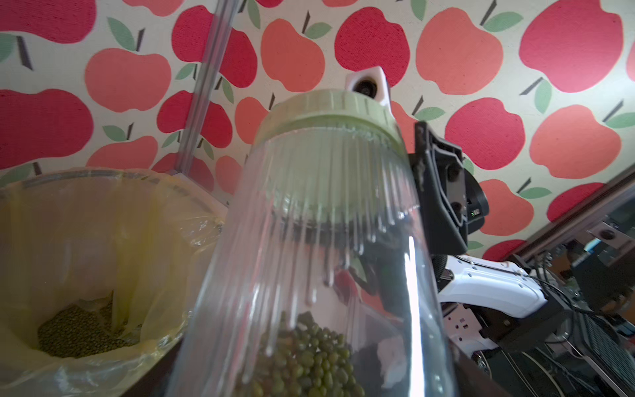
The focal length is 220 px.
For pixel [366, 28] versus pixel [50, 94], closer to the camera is pixel [50, 94].
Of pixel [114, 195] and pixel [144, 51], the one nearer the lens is pixel [114, 195].
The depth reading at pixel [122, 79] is 46.5 cm.
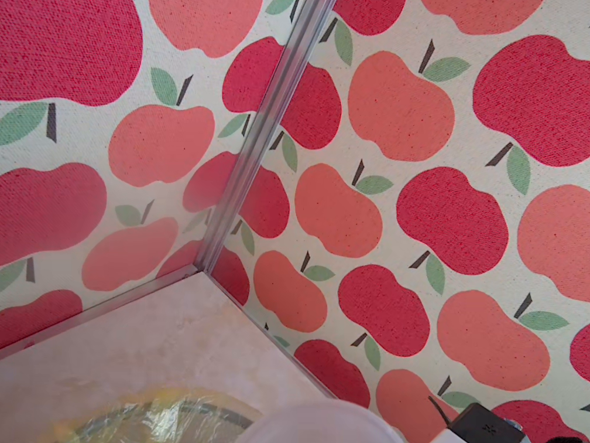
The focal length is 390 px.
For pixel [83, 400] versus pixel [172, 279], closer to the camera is pixel [83, 400].
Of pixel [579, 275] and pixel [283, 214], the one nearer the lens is pixel [579, 275].
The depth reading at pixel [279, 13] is 64.4 cm.
